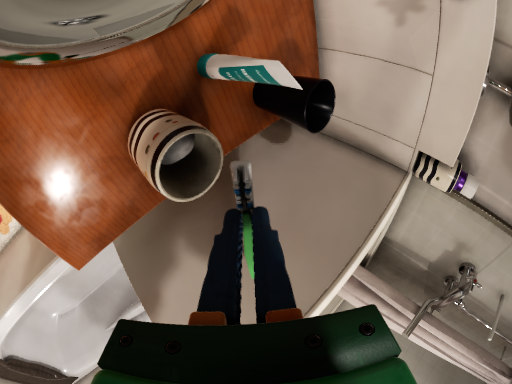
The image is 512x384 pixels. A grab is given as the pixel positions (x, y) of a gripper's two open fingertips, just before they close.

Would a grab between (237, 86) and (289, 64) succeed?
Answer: Yes

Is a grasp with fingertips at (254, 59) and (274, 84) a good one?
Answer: No

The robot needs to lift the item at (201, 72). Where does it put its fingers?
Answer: [[262, 94], [268, 53]]

